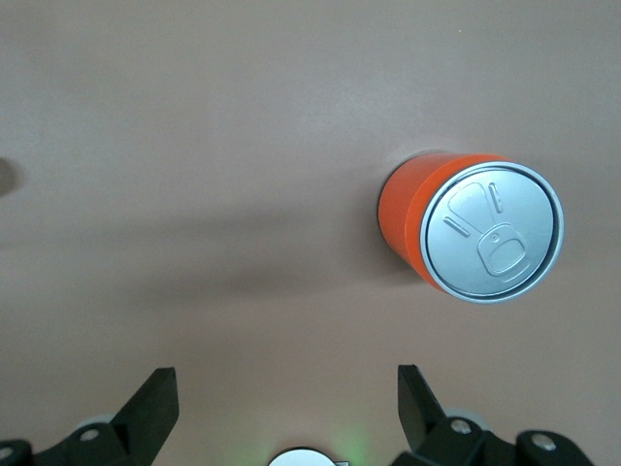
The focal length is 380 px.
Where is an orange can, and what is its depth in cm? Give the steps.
Position in the image: (473, 220)
Edges: (471, 154), (471, 301)
Apparent span = 301 - 154 = 147 px
Actual span ≈ 17.0 cm
Distance from the camera = focal length * actual span / apparent span = 380 * 17.0 / 147 = 43.9 cm
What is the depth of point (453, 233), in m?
0.422
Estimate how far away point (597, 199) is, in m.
0.616
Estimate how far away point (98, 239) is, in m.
0.621
